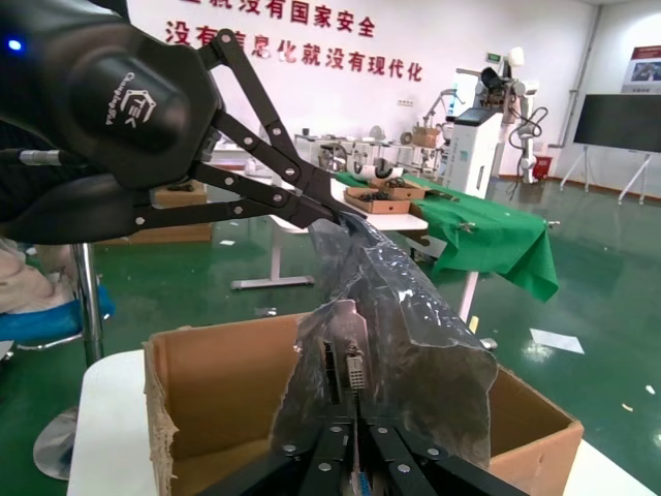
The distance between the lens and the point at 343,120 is 22.6 ft.
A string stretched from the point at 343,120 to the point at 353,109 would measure 0.9 ft.
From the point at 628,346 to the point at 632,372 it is 1.0 ft.
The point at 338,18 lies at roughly 20.6 ft from the camera.
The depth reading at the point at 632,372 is 6.7 ft.
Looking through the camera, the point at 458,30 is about 23.0 ft away.
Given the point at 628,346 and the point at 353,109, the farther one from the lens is the point at 353,109.
